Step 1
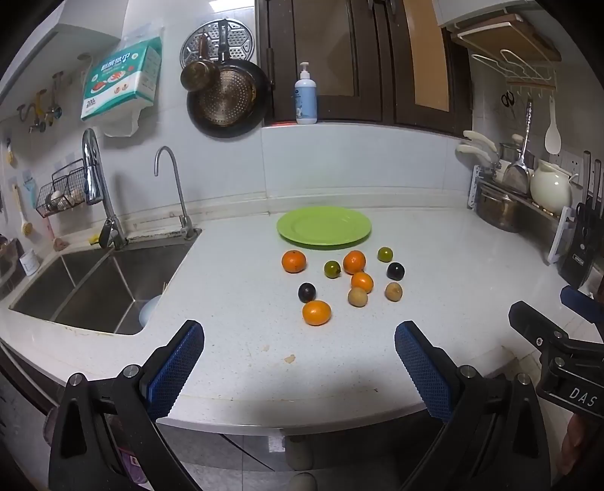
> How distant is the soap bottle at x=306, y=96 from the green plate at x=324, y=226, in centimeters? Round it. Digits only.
36
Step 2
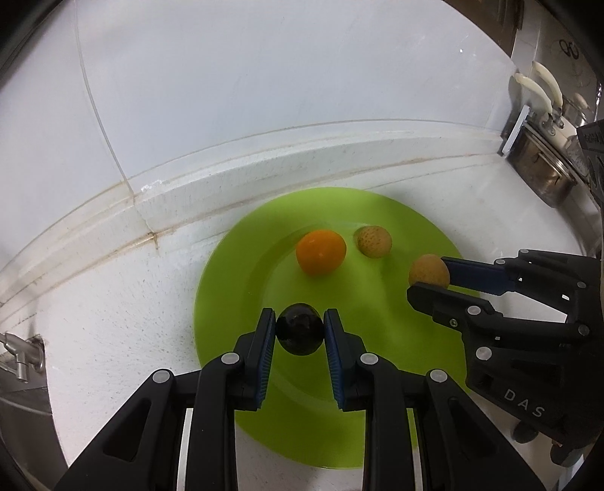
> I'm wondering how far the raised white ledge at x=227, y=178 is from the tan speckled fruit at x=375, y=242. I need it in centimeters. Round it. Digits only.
14
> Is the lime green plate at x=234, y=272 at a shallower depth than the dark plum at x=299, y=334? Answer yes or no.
No
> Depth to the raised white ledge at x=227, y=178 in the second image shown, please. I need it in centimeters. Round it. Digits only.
19
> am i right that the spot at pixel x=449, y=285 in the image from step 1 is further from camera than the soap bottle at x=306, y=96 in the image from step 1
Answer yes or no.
No
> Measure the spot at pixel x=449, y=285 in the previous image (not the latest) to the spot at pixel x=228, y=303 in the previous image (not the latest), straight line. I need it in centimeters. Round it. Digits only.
37
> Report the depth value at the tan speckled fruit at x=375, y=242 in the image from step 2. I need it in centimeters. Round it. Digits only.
17
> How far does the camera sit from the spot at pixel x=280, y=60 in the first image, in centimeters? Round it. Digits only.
50
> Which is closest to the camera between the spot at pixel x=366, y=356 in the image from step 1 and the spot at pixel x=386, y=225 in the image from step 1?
spot at pixel x=366, y=356 in the image from step 1
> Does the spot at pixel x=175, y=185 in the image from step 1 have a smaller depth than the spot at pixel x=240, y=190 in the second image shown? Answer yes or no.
No
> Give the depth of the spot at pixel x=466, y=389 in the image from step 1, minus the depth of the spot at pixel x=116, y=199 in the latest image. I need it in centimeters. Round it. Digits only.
-10
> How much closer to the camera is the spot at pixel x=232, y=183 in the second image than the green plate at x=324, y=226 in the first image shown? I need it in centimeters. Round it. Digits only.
35
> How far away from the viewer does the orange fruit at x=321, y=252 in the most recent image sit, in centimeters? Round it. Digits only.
16
